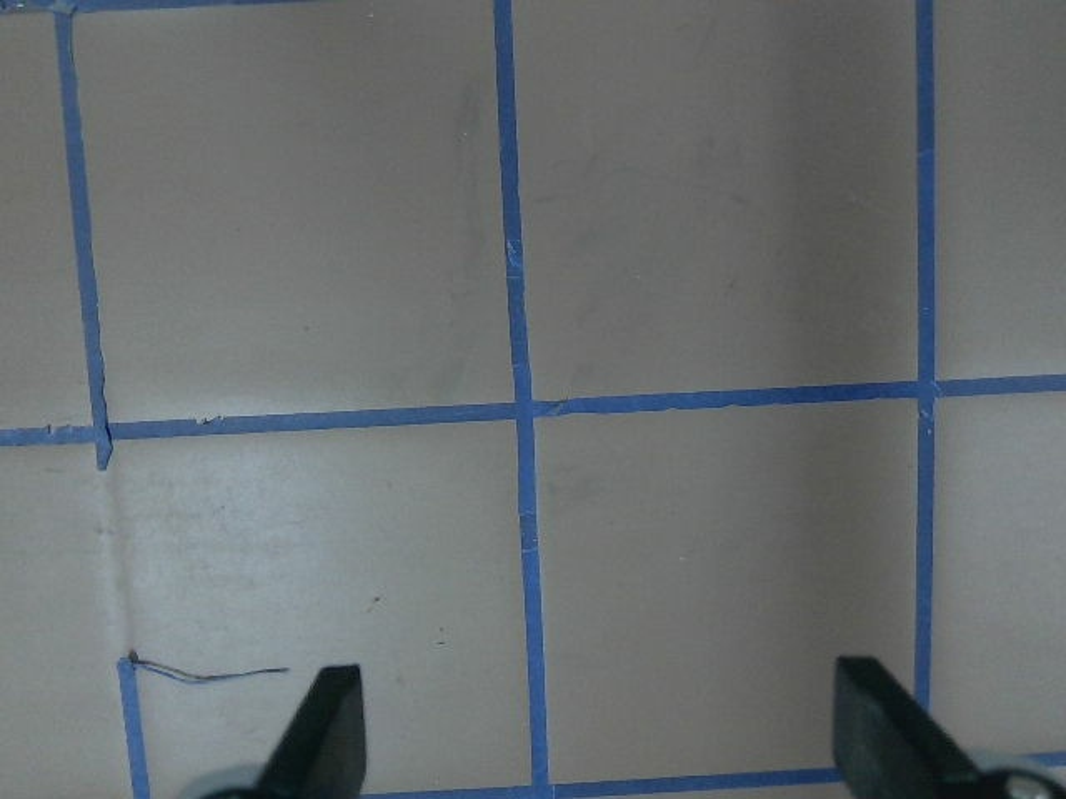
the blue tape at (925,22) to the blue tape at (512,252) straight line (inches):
10
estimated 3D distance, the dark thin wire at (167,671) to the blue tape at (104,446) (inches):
6
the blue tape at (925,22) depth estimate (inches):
17
